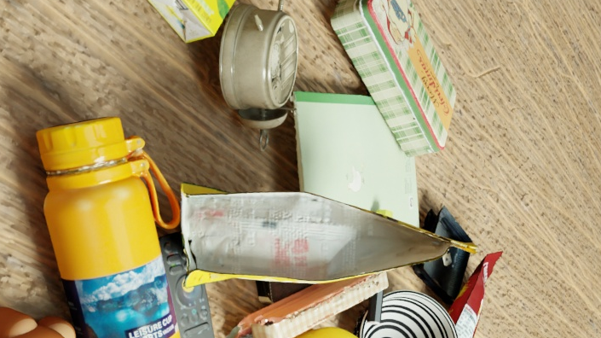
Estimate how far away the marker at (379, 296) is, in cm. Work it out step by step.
Opposite edges: (384, 211), (375, 322)
Physical span parallel to the image plane ~ 12.0 cm
Apparent span = sqrt((384 - 375)**2 + (322 - 211)**2) = 111 px
Focal length ~ 780 px
Distance from the camera = focal length * physical span / apparent span = 780 * 12.0 / 111 = 84.3 cm
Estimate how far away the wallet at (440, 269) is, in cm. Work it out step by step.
Opposite edges: (444, 206), (449, 305)
Physical span parallel to the image plane ~ 12.5 cm
Apparent span = sqrt((449 - 444)**2 + (305 - 206)**2) = 99 px
Distance from the camera = focal length * physical span / apparent span = 780 * 12.5 / 99 = 98.5 cm
